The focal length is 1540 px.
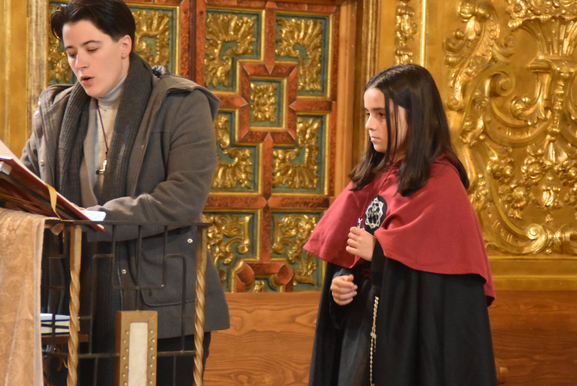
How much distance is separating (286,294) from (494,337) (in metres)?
1.34

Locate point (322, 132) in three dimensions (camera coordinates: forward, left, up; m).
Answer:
(8.22, -0.18, 0.32)

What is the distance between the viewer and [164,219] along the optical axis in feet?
13.7

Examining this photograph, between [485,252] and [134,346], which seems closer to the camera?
[134,346]

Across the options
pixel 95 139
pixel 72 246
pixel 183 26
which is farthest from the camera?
pixel 183 26

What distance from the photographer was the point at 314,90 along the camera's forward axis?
8.15m

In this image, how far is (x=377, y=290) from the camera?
181 inches

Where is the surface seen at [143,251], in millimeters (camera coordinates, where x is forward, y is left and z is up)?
(4208, 398, -159)

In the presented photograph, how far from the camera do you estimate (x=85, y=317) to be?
3868 mm

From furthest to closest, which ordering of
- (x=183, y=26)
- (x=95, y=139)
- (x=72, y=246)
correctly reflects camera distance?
(x=183, y=26) → (x=95, y=139) → (x=72, y=246)

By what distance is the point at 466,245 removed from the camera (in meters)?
4.50

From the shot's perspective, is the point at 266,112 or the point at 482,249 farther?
the point at 266,112

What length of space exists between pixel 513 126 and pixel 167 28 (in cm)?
203

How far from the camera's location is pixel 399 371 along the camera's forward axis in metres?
4.41

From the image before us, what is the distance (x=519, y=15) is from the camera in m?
8.27

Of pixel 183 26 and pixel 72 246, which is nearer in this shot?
pixel 72 246

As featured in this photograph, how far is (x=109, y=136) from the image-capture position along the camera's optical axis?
447 centimetres

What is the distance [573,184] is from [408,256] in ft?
14.6

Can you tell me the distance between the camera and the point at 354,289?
4.76 meters

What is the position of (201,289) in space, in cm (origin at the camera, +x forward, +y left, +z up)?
(377, 21, -24)

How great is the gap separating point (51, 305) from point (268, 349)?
276 centimetres

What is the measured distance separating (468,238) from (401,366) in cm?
43

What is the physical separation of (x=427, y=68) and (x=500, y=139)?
2.08 feet
